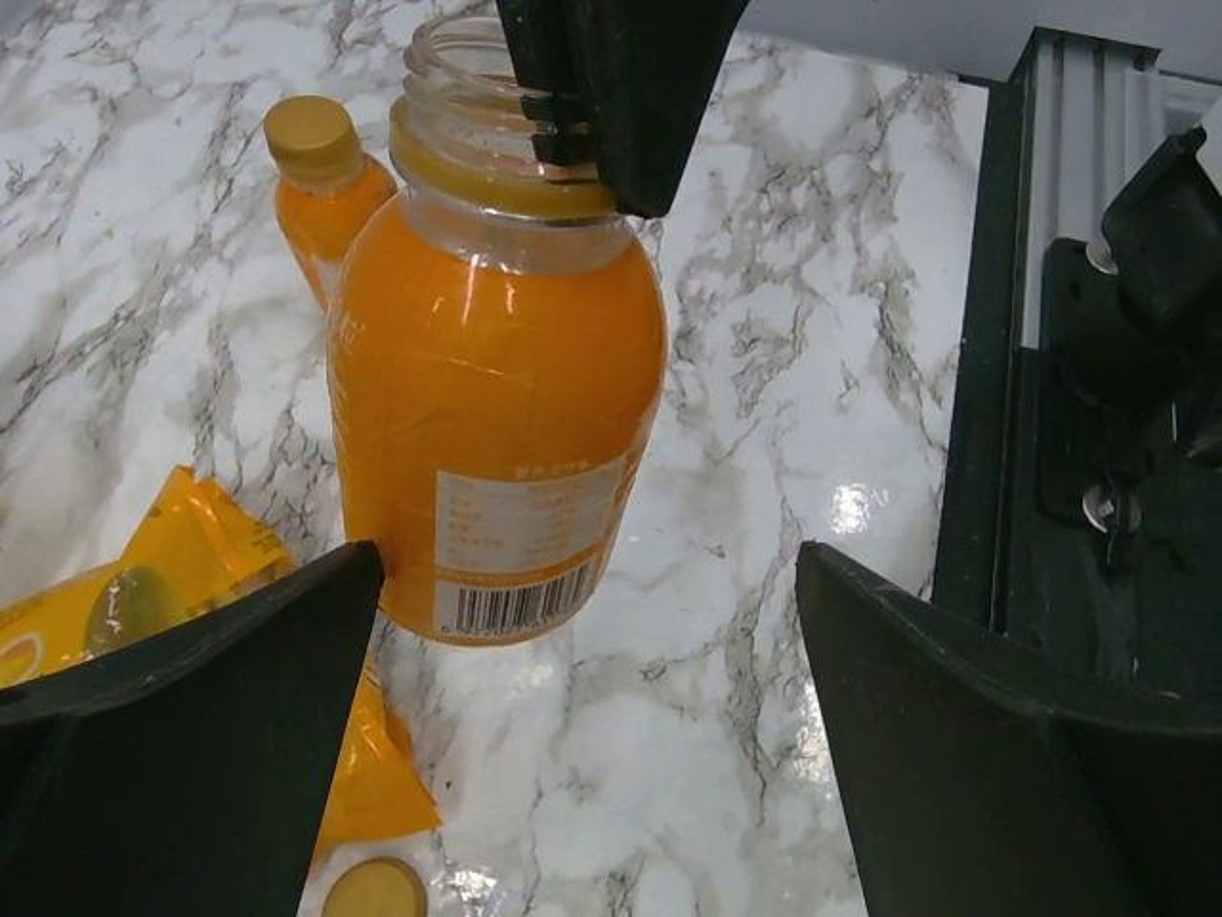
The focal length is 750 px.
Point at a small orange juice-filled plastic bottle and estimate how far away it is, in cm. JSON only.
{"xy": [499, 323], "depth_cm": 11.3}
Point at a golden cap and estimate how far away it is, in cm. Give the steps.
Location: (316, 151)
Endpoints: (297, 95), (327, 186)
Span in the image = √((327 − 297)² + (186 − 95)²) = 96 px
Actual span ≈ 4.4 cm
Depth = focal length × actual span / span in the image = 750 × 4.4 / 96 = 34.4 cm
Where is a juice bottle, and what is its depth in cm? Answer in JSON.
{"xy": [333, 186], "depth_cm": 35.6}
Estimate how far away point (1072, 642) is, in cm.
36.6
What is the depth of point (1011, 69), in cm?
59.1
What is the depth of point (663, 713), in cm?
34.4
